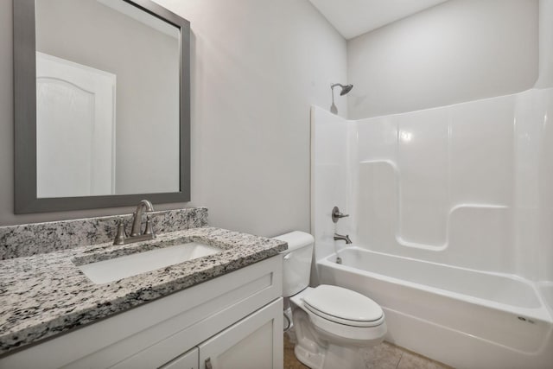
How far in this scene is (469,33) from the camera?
82.2 inches

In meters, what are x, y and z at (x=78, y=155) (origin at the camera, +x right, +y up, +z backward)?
(-0.75, 0.11, -0.94)

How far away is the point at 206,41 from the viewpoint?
1332 mm

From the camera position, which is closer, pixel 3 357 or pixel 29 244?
pixel 3 357

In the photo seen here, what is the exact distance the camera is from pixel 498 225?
190 centimetres

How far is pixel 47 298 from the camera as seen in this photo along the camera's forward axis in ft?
1.74

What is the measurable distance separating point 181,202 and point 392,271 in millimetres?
1992

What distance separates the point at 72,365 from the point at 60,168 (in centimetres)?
69

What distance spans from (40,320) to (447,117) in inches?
104

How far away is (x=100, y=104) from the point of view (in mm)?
1008

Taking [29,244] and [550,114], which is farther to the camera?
[550,114]

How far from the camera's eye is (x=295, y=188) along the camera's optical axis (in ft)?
6.45

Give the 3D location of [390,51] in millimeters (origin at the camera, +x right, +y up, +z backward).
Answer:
(1138, 1323, -2467)

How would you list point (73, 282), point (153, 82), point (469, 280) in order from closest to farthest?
1. point (73, 282)
2. point (153, 82)
3. point (469, 280)

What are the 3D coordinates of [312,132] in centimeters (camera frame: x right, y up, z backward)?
(31, 44, -213)

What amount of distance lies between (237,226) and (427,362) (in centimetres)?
150

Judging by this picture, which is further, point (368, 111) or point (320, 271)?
point (368, 111)

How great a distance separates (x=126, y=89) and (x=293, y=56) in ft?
4.30

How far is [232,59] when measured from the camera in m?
1.47

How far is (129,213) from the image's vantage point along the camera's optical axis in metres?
1.07

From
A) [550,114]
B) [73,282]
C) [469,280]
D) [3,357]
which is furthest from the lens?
[469,280]

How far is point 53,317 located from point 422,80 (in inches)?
111

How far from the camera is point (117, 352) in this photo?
1.86 feet
